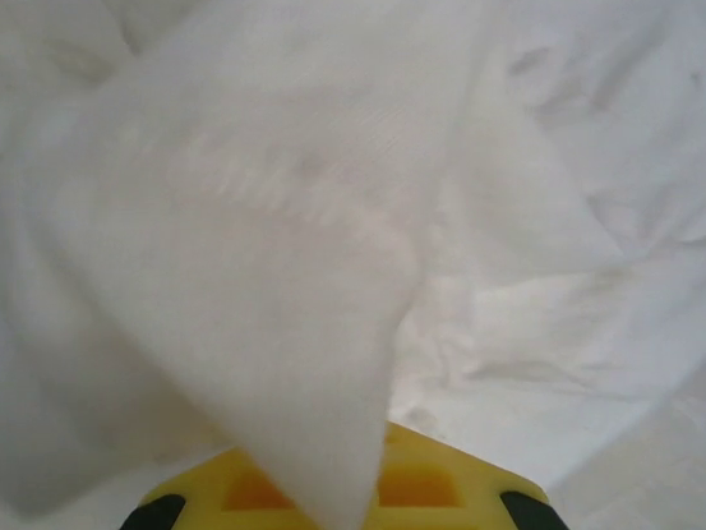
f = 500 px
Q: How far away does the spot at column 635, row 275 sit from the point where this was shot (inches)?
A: It's 11.8 inches away.
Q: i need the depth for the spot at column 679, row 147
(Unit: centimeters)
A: About 33.3 centimeters.
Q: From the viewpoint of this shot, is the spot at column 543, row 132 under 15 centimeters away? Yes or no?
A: no
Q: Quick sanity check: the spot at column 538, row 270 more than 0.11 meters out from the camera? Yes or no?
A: yes
